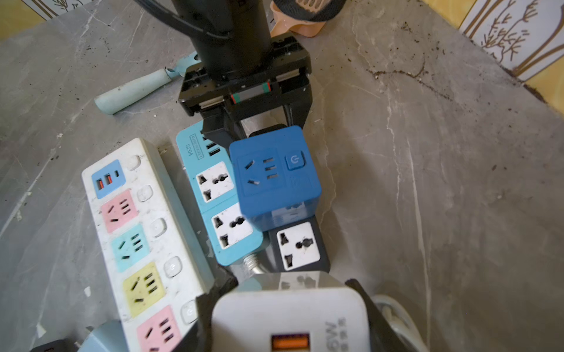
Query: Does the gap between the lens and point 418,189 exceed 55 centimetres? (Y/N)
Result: N
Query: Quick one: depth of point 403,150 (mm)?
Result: 241 millimetres
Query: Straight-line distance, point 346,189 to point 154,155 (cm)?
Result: 24 centimetres
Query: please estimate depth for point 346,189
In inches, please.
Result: 9 inches
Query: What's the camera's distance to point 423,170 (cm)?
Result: 23 centimetres
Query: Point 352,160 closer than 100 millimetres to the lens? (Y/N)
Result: N
